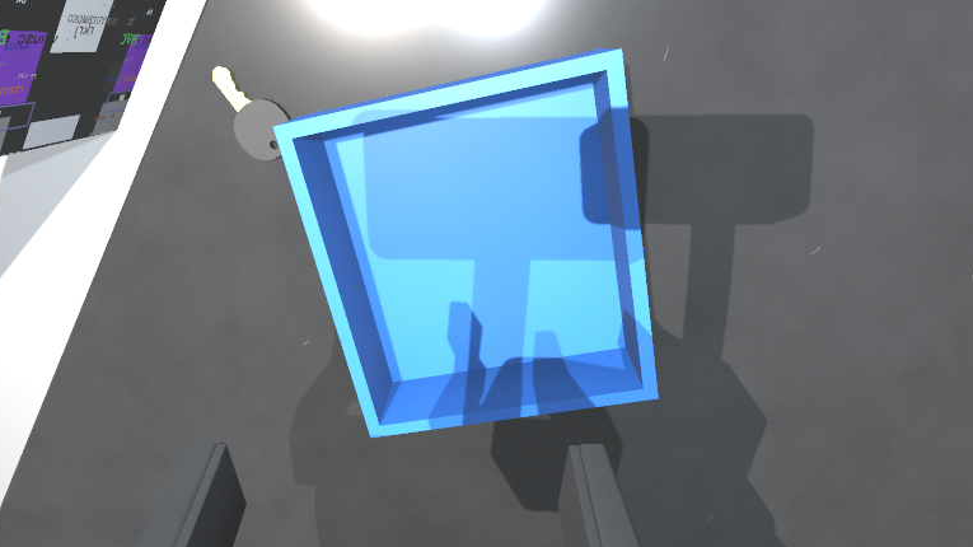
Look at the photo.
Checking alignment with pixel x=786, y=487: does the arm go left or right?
Right.

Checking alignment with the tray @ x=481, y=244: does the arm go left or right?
Right.

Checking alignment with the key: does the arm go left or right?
Left.

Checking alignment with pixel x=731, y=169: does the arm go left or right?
Right.

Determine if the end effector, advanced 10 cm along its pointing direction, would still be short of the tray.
Yep.

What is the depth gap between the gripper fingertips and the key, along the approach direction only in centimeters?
17.8 cm.

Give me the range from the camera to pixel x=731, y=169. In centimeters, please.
25.6 cm.

